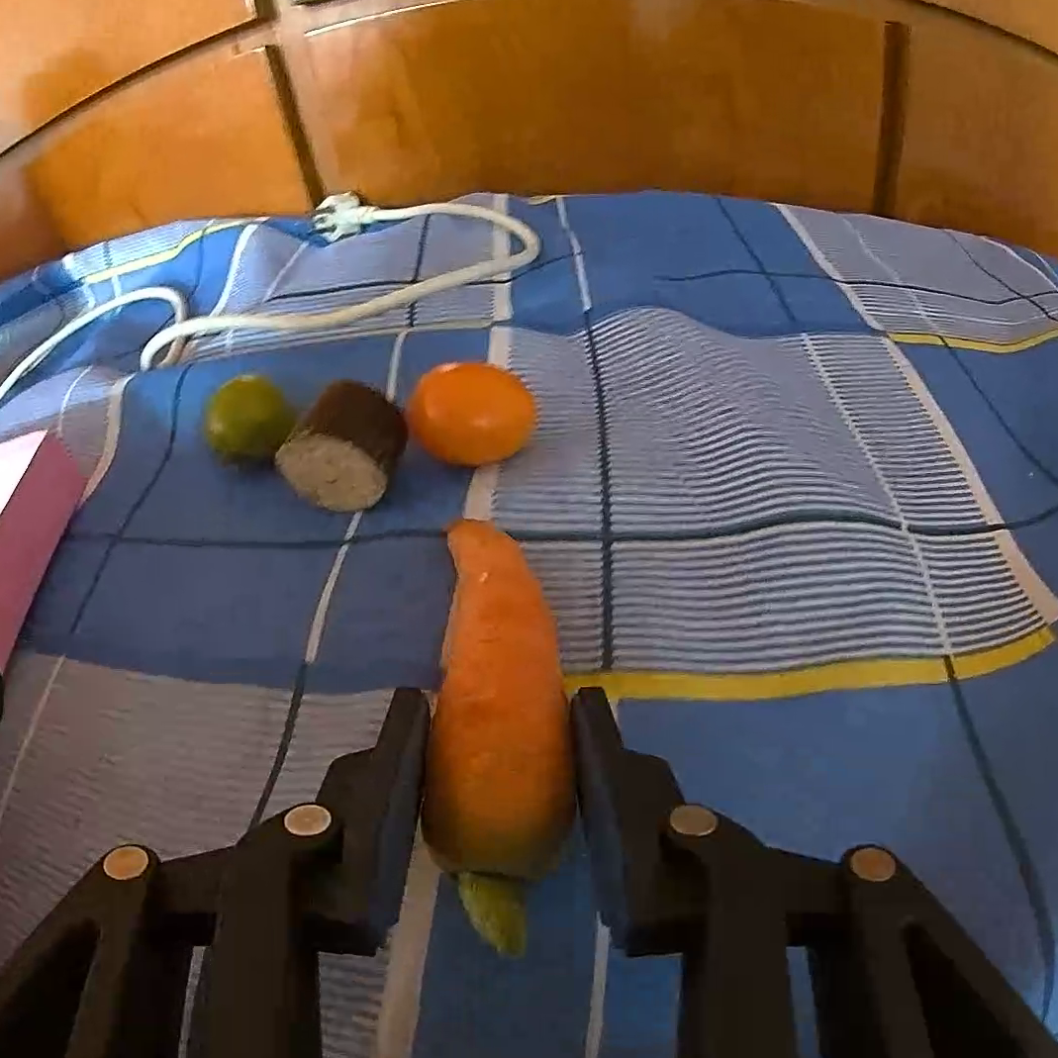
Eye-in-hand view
**From the carrot, which vertical direction in the image leads to the orange fruit at pixel [469, 416]? Say up or down.**
Up

**where is the orange fruit at pixel [469, 416] relative to the blue checked cloth at pixel [904, 531] in camera left/right, up/down, forward/back terms? A rough figure will do.**
Left by 132 millimeters / up by 35 millimeters / forward by 27 millimeters

**Consider the blue checked cloth at pixel [904, 531]. Is the carrot to its right or its left in the image?**
Left

**Looking at the gripper camera image, is the orange fruit at pixel [469, 416] narrower than 70 millimeters?**
Yep

**So the gripper opens to 61 millimeters. Is the carrot narrow enough for it?**
Yep

**Which way, closer to the camera or farther from it, must the carrot be carried to arrive at the orange fruit at pixel [469, 416]?**
Farther

